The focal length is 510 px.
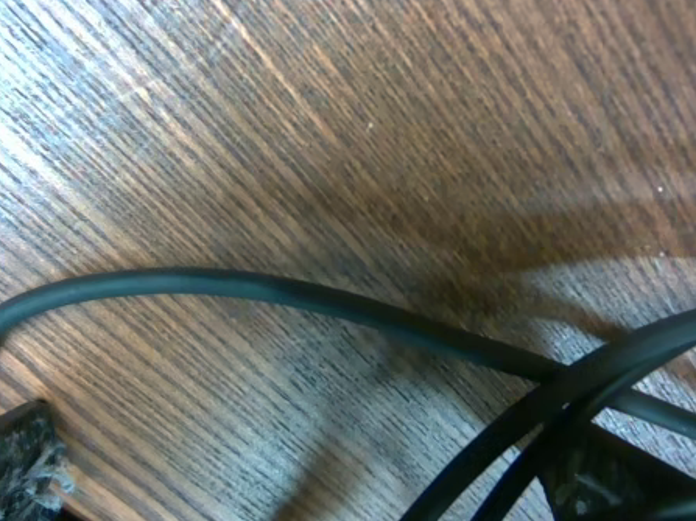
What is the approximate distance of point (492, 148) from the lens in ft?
0.258

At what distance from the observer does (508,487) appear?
101 millimetres

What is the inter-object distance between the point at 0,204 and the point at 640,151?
10.0 cm

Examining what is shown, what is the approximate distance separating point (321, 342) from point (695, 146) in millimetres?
67

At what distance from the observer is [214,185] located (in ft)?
0.252

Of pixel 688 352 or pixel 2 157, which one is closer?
pixel 2 157

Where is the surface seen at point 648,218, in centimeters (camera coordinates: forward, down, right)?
(8.5, -0.7, 4.8)

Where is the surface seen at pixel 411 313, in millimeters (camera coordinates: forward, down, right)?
(89, 9, 11)

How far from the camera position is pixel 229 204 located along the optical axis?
78mm

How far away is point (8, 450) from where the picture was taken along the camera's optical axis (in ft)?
0.250

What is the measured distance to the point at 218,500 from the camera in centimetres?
10.4

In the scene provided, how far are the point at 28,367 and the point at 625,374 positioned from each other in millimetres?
107

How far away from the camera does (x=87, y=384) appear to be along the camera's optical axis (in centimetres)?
9.0

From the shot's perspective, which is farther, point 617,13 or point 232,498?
point 232,498

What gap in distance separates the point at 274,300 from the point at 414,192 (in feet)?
0.095

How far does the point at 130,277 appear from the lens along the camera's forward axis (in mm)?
81

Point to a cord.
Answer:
(271, 291)
